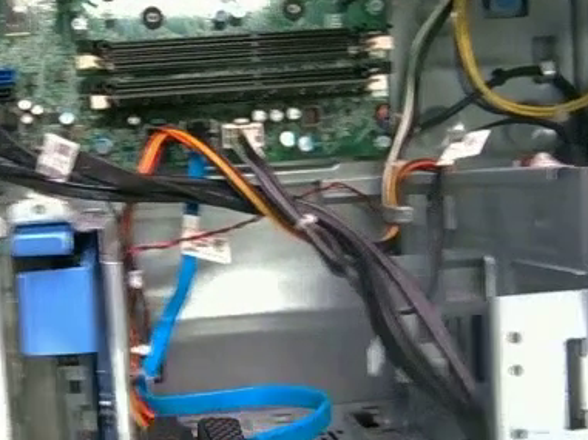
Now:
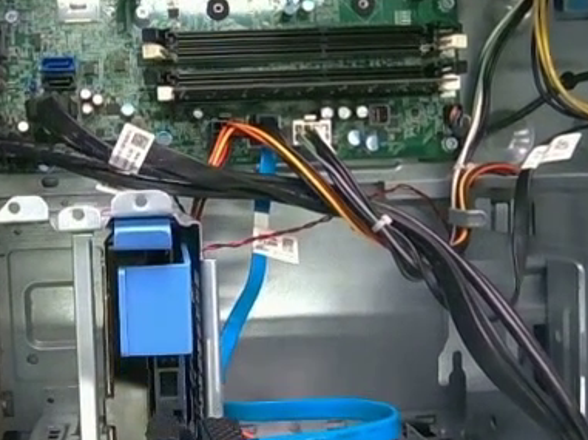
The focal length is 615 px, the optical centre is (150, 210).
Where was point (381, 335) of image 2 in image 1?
[325, 330]
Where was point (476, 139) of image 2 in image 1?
[407, 137]
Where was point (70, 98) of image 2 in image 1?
[8, 109]
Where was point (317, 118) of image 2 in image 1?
[248, 121]
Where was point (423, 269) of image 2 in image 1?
[344, 265]
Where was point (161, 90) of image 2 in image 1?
[95, 99]
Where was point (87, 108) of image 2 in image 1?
[27, 119]
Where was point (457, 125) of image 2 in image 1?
[387, 124]
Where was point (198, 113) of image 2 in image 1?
[134, 120]
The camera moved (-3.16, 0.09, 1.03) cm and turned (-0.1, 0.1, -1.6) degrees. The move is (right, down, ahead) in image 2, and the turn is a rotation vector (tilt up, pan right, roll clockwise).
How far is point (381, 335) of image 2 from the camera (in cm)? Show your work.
Match in image 1: (325, 330)
Lens distortion: small
Without the rotation = (325, 330) rotated by (0.1, -0.1, 1.6) degrees = (320, 334)
Disparity in x = 320 - 381 = -61 px
Pixels from centre = 320 - 150 = 170 px
Depth = (focal length * move right - pixels from centre * move ahead) / disparity = (615 * (-3.16) - 170 * 1.03) / (-61) = (-1943.4 - 175.1) / (-61) = -2118.5 / (-61) = 34.7 cm
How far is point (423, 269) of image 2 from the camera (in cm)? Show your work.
Match in image 1: (344, 265)
Lens distortion: small
Without the rotation = (344, 265) rotated by (0.1, -0.1, 1.6) degrees = (341, 269)
Disparity in x = 341 - 423 = -82 px
Pixels from centre = 341 - 150 = 191 px
Depth = (focal length * move right - pixels from centre * move ahead) / disparity = (615 * (-3.16) - 191 * 1.03) / (-82) = (-1943.4 - 196.73) / (-82) = -2140.13 / (-82) = 26.1 cm
